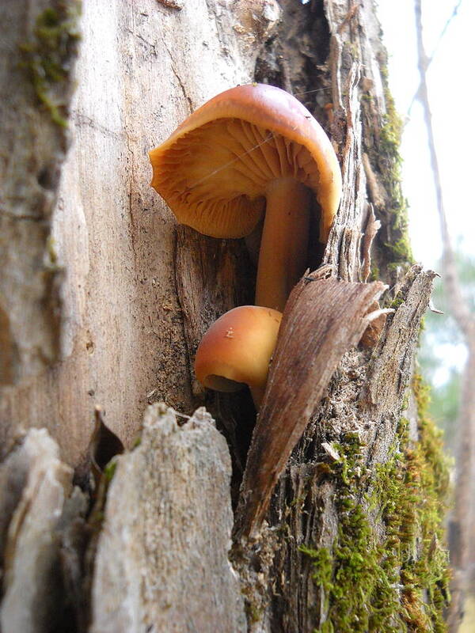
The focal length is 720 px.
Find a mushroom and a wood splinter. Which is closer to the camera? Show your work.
Mushroom: pixel (252, 179), depth ≈ 17.4 cm
Wood splinter: pixel (301, 378), depth ≈ 13.8 cm
Compare the depths: 13.8 < 17.4
Closer: wood splinter
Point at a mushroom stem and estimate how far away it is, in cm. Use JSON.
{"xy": [283, 242], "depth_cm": 17.1}
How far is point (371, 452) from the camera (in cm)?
15.1
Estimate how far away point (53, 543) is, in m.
0.115
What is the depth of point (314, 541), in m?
0.137
